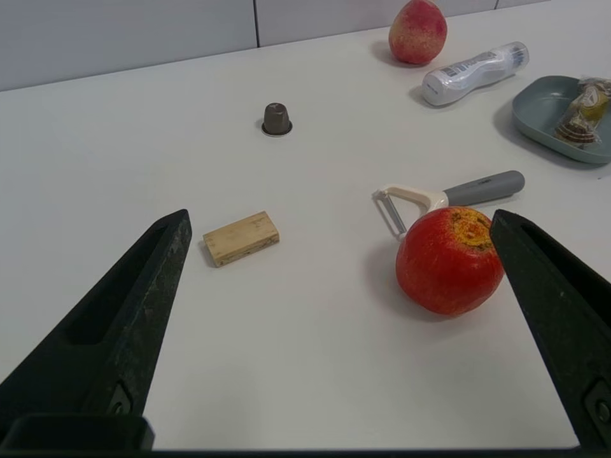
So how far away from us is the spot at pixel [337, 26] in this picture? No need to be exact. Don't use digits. sixty-two centimetres
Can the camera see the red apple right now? yes
